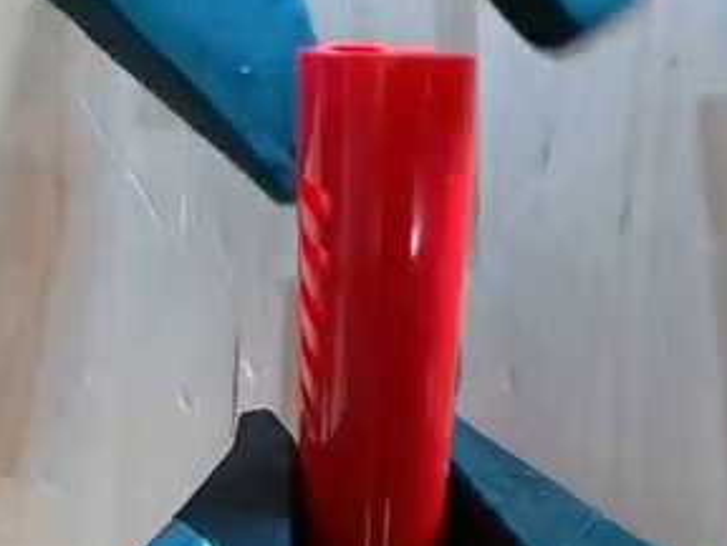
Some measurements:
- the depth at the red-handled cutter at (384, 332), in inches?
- 3.0 inches
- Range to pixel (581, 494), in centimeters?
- 15.5 centimeters
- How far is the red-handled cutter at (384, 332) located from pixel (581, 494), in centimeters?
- 9.5 centimeters
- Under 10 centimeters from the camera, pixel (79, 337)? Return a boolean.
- false
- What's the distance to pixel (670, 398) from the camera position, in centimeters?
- 15.8 centimeters
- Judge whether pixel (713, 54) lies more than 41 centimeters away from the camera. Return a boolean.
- false
